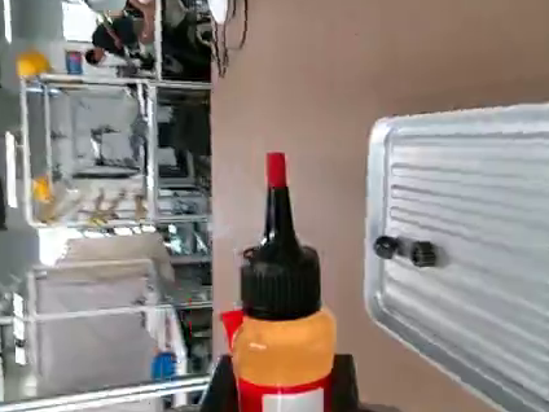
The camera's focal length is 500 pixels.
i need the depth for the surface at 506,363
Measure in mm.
320 mm

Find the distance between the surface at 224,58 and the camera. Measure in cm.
125.2 cm

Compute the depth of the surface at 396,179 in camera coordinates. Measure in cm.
45.7 cm

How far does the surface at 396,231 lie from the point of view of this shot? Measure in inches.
18.1 in

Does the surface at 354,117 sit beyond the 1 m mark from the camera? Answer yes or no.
No

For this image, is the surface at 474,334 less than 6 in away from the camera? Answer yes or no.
No

